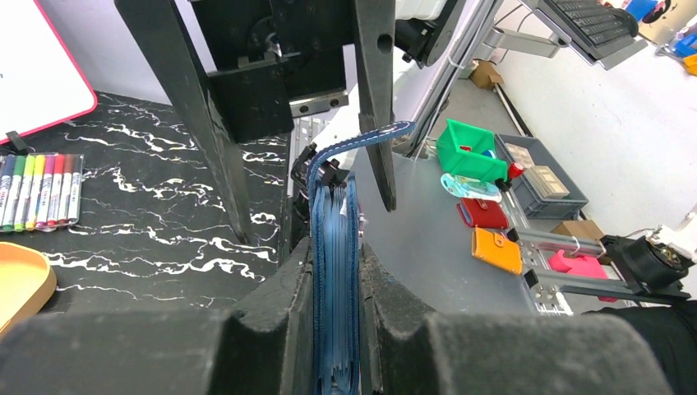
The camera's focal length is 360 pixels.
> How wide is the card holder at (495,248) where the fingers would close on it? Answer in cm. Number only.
11.5
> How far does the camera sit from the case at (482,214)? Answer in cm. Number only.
82.1
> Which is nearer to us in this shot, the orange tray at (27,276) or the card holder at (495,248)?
orange tray
